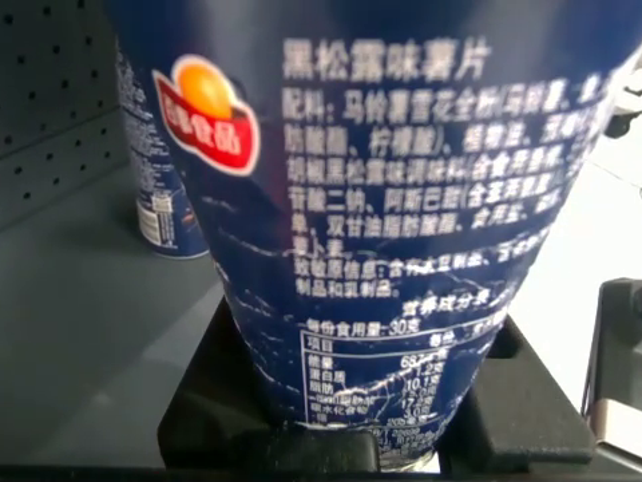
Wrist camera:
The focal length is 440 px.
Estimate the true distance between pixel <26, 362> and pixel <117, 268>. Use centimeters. In the real scene, pixel <26, 362> and pixel <117, 268> are separated by 9 cm, point to point.
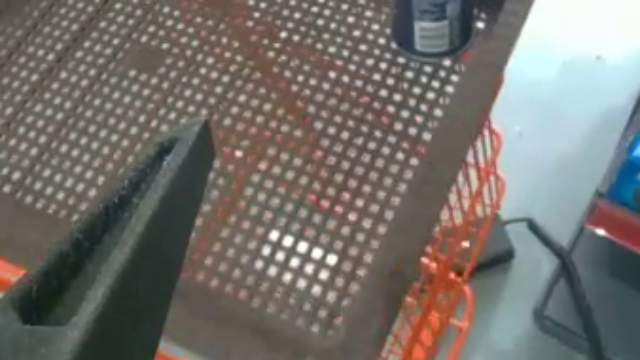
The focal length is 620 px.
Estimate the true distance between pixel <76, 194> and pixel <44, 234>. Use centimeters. In the real scene, pixel <76, 194> and pixel <44, 234> are separated by 11 cm, point to point.
